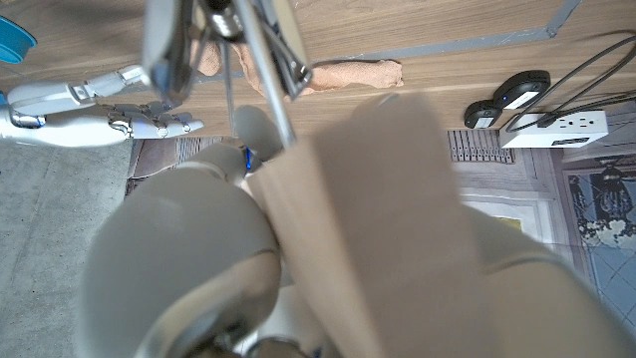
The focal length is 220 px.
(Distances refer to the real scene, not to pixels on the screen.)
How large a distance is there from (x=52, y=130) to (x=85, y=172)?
794 millimetres

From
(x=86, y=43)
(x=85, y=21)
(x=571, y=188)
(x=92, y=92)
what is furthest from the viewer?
(x=571, y=188)

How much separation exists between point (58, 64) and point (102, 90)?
1.301 feet

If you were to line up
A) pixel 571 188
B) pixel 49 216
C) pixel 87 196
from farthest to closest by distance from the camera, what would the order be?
pixel 87 196 > pixel 49 216 > pixel 571 188

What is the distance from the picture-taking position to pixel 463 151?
0.561 m

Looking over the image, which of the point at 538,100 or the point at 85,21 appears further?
the point at 538,100

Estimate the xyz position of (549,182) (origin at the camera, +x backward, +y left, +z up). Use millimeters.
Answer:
(-508, -517, -9)

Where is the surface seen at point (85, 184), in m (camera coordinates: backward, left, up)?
(-0.802, 0.865, -0.021)

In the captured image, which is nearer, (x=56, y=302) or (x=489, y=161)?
(x=489, y=161)

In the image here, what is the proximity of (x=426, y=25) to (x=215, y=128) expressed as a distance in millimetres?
611

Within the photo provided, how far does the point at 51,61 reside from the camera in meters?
0.459

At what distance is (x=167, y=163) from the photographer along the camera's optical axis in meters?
0.816

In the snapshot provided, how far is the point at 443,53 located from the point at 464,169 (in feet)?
0.977

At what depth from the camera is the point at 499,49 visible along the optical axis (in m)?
0.338

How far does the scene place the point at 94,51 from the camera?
0.418 m

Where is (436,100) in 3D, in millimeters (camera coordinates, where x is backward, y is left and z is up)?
(-465, -241, 148)

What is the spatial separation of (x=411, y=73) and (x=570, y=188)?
1.440ft

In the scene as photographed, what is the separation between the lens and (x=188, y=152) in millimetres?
808

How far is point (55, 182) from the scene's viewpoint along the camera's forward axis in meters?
0.728

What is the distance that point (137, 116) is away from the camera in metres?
0.302

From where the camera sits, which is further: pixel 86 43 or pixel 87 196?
pixel 87 196

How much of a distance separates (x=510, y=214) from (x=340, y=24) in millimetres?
521

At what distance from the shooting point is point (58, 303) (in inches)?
28.82
